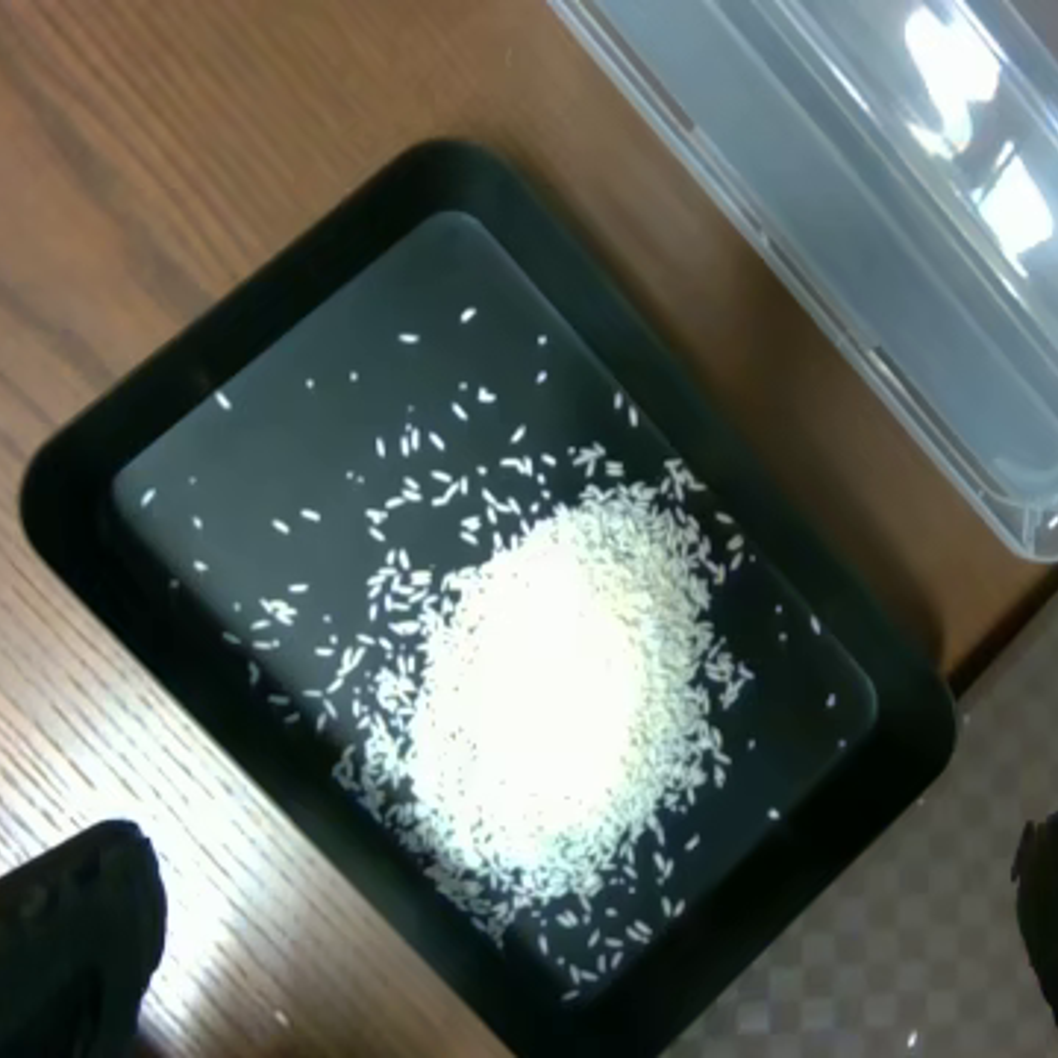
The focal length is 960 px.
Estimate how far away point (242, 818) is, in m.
0.326
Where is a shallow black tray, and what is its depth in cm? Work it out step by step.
Pixel: (207, 430)
Edge pixels: (220, 305), (797, 912)
Span in the image = sqrt((797 - 220)^2 + (912 - 305)^2) = 837 px
Real span ≈ 28.7 cm
Distance from the camera = focal length * real span / span in the image = 960 * 28.7 / 837 = 32.9 cm
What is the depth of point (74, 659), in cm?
31.9
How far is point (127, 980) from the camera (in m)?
0.089
